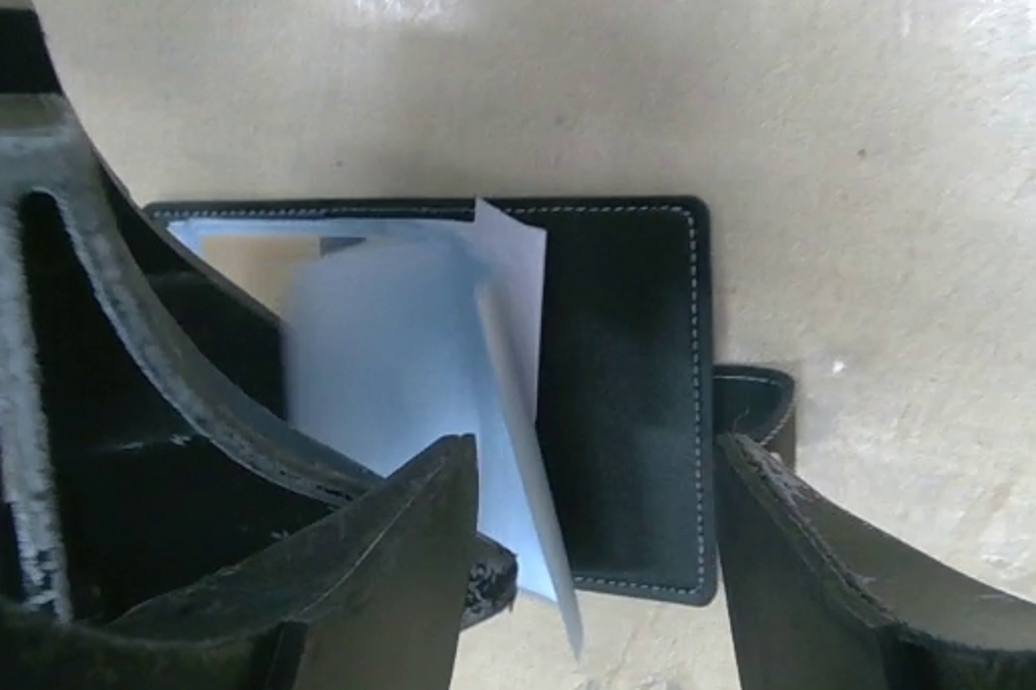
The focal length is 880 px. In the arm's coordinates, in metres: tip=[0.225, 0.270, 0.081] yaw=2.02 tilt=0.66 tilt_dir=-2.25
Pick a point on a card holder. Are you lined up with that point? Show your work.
Card holder: pixel (628, 286)
Spot straight below the gripper: (675, 365)
Error right in the picture ≈ -0.011 m
Error up in the picture ≈ 0.018 m
Picture right, in the arm's axes = (cos(yaw), sin(yaw)) = (cos(2.02), sin(2.02)) = (-0.434, 0.901)
Picture up, in the arm's axes = (-sin(yaw), cos(yaw)) = (-0.901, -0.434)
Move = error right × picture right + error up × picture up = -0.011 × (-0.434, 0.901) + 0.018 × (-0.901, -0.434) = (-0.011, -0.018) m
Target = tip + move = (0.225, 0.270) + (-0.011, -0.018) = (0.214, 0.252) m
Length of the move = √((-0.011)² + (-0.018)²) = 0.021 m
Lined up (within 0.02 m)? 0.021 ≥ 0.02, so no
